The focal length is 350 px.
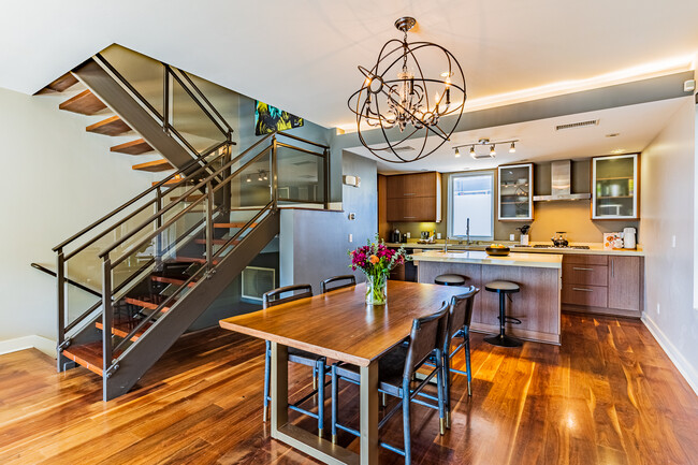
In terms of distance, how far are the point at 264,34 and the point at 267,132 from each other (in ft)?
11.3

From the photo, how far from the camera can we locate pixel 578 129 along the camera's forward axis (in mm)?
3930

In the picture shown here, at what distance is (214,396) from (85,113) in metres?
3.42

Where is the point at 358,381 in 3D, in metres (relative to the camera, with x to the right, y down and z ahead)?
(0.05, 0.80, 1.89)

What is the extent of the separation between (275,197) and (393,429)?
9.38 ft

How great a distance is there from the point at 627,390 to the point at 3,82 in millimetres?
6216

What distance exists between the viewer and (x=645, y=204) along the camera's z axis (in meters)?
4.83

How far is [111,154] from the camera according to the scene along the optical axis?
4.36 m

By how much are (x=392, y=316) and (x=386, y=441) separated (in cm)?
75

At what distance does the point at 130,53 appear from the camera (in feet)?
11.4

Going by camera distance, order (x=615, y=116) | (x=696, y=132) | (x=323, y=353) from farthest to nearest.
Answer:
(x=615, y=116) > (x=696, y=132) > (x=323, y=353)

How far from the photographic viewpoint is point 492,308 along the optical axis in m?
4.29

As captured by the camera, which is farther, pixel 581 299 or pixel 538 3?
pixel 581 299

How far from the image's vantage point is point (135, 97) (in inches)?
138

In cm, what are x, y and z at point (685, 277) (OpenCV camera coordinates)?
(291, 39, 304)

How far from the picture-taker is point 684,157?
10.3ft

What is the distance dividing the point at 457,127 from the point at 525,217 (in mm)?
2936

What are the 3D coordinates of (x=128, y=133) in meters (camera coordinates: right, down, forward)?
(-2.49, -1.11, 3.96)

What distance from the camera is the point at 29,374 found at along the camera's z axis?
3.06 m

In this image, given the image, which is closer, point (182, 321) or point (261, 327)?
point (261, 327)

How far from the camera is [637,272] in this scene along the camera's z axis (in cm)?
492

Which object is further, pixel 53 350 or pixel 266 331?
pixel 53 350

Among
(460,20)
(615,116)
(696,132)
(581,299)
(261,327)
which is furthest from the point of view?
(581,299)
